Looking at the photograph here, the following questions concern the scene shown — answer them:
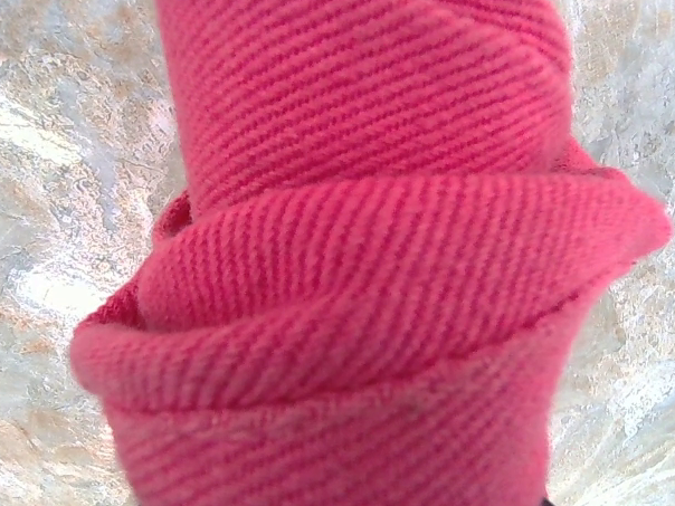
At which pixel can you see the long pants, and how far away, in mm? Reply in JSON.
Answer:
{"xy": [361, 264], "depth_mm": 55}

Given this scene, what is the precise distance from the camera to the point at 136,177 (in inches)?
4.26

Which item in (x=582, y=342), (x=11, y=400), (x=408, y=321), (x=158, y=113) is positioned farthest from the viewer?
(x=582, y=342)

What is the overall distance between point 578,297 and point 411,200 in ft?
0.094

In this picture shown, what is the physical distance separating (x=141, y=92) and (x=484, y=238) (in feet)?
0.278

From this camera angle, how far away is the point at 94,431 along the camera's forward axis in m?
0.143

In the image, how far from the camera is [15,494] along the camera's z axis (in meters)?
0.148

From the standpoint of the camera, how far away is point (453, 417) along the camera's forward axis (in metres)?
0.054

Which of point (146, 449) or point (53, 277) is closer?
point (146, 449)

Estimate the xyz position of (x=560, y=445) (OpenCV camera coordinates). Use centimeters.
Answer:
(10.4, 9.0, 20.3)

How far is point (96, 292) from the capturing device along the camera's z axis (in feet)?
0.394

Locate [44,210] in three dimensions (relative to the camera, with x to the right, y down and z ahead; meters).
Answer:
(-0.073, -0.011, 0.108)

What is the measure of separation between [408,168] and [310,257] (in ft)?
0.064

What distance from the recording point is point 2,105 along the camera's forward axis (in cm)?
9.5

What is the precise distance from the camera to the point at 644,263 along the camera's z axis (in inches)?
6.23

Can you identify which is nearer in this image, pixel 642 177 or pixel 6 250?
pixel 6 250

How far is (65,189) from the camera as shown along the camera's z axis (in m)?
0.106
